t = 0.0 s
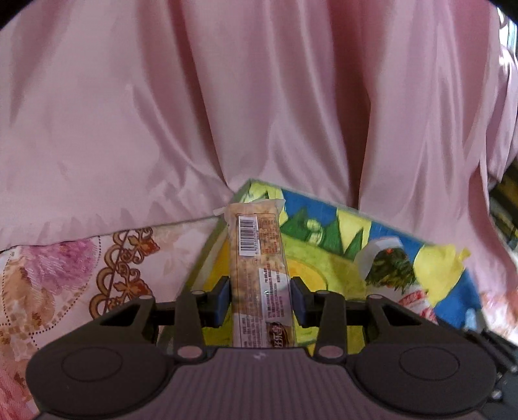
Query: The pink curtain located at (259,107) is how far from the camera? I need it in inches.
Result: 11.2 inches
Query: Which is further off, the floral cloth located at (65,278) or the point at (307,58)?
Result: The point at (307,58)
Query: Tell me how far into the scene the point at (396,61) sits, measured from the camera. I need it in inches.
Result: 8.6 inches
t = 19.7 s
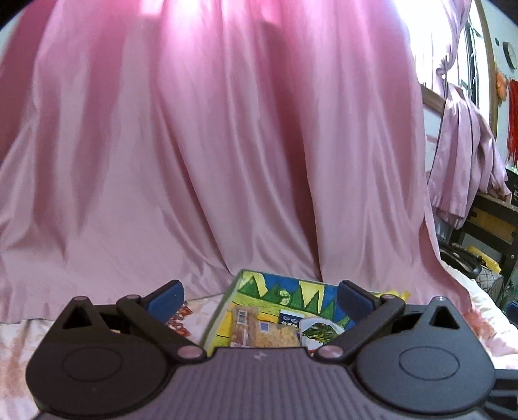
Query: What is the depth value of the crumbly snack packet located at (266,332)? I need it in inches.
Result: 12.5 inches
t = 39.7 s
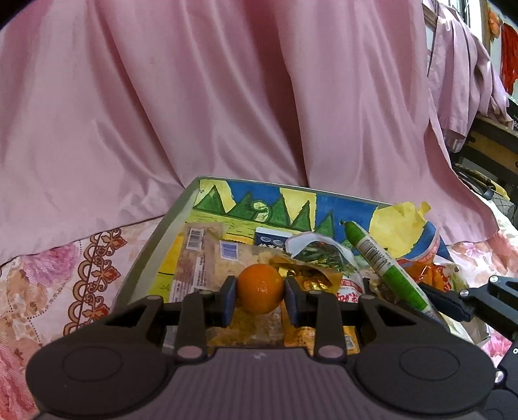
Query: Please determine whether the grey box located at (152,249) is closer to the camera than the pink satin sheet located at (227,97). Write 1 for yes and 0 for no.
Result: 1
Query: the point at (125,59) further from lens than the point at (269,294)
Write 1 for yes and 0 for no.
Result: 1
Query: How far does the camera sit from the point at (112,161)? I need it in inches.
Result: 12.8 inches
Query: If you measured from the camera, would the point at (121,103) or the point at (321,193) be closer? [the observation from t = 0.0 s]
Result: The point at (121,103)
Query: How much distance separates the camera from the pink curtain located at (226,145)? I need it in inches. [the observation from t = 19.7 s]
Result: 17.2 inches
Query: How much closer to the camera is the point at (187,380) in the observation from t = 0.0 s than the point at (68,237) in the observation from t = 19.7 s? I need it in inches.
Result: 13.0 inches
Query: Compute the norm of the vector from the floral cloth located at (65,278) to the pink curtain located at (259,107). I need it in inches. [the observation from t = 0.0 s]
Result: 11.4 inches
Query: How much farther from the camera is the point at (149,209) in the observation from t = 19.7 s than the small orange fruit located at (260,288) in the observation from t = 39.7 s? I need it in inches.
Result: 13.5 inches
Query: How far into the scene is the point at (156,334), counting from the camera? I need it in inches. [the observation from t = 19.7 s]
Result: 2.6 inches
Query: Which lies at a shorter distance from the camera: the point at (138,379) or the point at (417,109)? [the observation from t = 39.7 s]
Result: The point at (138,379)
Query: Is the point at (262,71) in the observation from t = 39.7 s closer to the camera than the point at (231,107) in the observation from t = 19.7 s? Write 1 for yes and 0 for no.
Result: 1
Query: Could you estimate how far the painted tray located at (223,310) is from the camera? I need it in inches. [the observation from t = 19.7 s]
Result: 15.5 inches
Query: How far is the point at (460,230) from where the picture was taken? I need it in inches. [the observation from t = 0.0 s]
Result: 13.7 inches
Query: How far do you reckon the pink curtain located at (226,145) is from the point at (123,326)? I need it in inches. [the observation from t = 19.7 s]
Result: 16.0 inches
